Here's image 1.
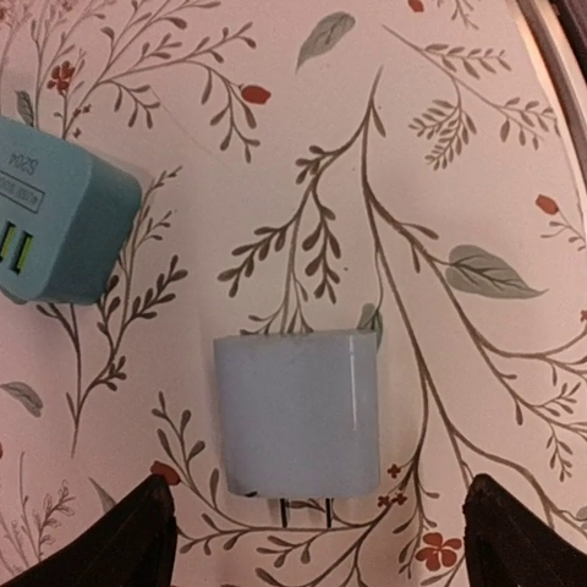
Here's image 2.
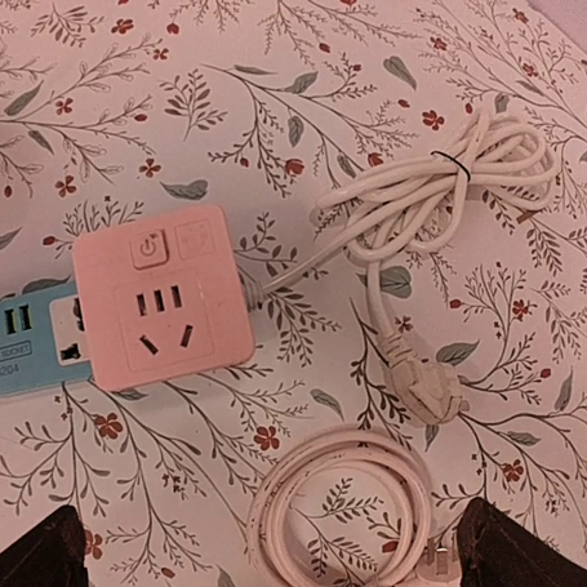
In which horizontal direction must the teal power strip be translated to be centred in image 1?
Right.
